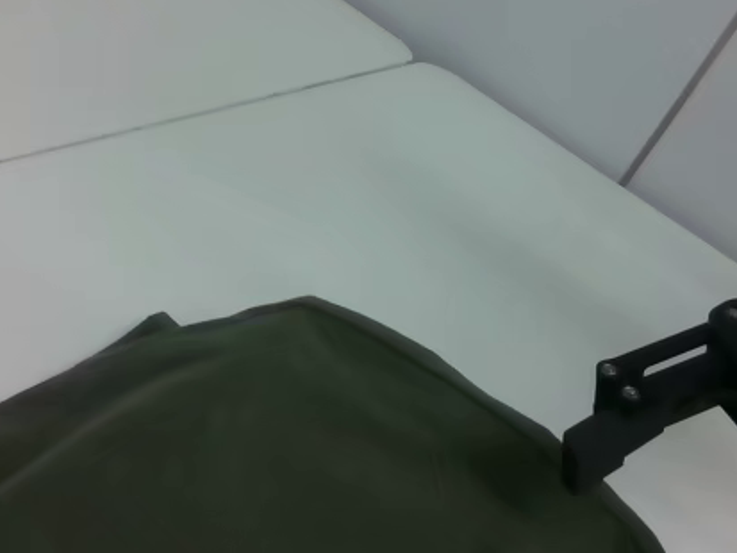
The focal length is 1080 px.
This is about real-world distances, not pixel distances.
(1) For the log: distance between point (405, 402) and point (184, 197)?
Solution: About 15 cm, straight-line.
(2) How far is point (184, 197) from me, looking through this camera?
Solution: Roughly 52 cm.
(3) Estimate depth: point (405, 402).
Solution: Depth: 45 cm.
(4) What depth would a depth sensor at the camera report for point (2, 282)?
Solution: Its depth is about 41 cm.
